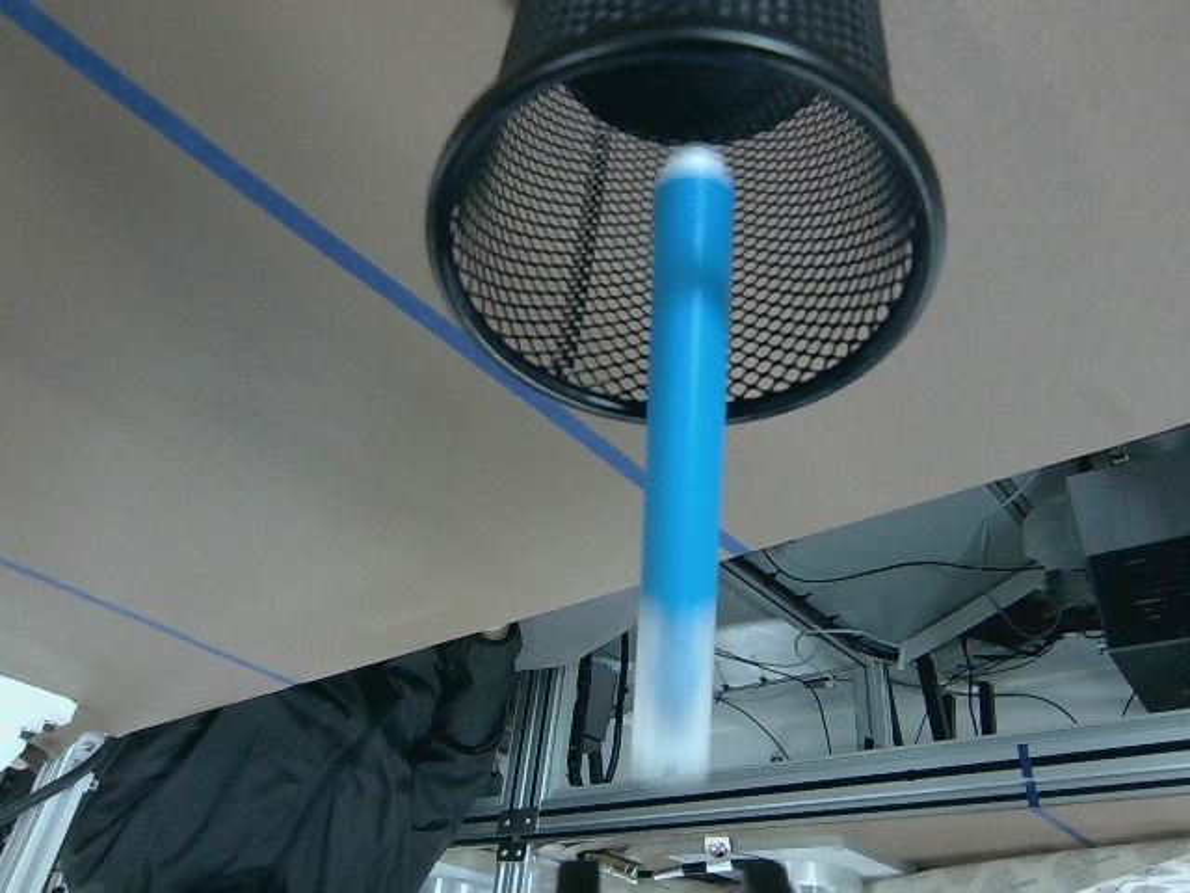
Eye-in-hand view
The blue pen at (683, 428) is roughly 1.2 centimetres across.
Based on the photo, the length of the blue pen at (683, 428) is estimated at 10.2 centimetres.
